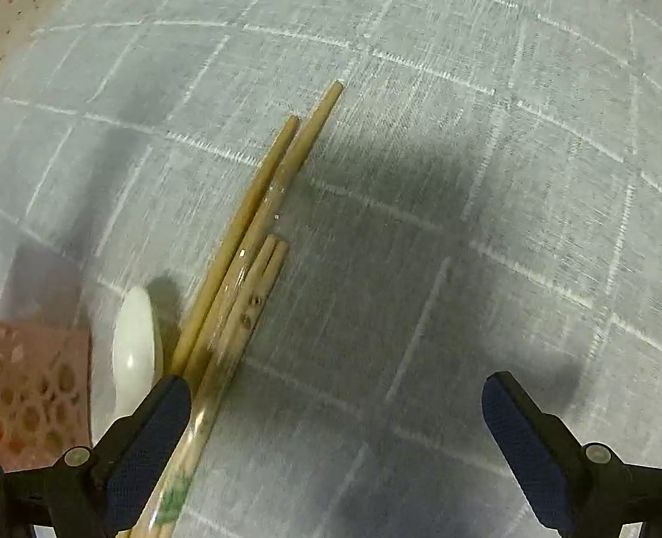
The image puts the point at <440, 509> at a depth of 114 mm.
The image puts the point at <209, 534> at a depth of 120 mm.
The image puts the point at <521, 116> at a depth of 137 mm.
